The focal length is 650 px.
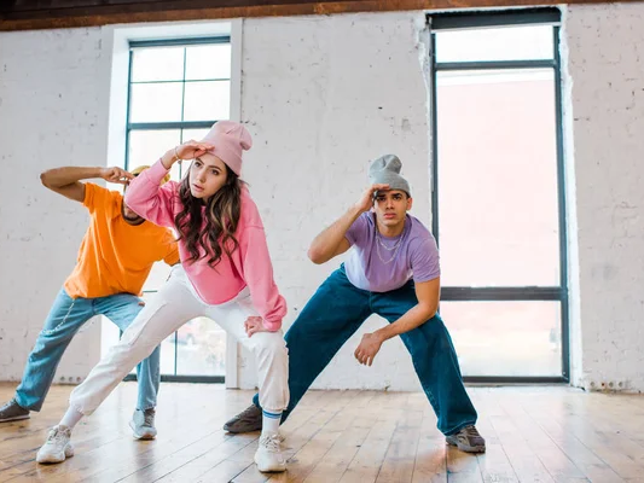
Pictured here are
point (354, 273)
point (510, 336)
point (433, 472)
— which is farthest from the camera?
point (510, 336)

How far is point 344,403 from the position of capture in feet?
13.4

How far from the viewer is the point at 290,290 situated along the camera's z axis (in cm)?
484

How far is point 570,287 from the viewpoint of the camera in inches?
192

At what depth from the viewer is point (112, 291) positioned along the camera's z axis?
311cm

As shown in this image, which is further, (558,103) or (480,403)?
(558,103)

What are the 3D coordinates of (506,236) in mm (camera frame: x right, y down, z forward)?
(1443, -42, 5069)

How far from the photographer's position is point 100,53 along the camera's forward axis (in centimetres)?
528

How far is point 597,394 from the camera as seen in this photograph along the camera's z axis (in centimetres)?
446

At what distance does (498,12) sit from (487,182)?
1331 millimetres

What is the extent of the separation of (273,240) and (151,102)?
170cm

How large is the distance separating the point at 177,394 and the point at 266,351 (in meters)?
2.37

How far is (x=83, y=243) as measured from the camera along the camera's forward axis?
3219 millimetres

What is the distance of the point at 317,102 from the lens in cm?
499

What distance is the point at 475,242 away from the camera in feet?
16.6

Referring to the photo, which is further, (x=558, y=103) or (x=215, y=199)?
(x=558, y=103)

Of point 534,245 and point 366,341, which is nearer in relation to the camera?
point 366,341

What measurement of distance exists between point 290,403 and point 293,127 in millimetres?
2611

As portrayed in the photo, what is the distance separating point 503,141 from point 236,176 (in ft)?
10.7

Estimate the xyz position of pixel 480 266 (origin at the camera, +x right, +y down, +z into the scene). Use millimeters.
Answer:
(1227, 192, 5035)

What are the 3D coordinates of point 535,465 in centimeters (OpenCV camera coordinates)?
(80, 84, 244)

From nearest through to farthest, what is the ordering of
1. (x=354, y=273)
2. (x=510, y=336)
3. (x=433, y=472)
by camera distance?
(x=433, y=472) → (x=354, y=273) → (x=510, y=336)

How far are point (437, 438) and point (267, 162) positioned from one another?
2.68m
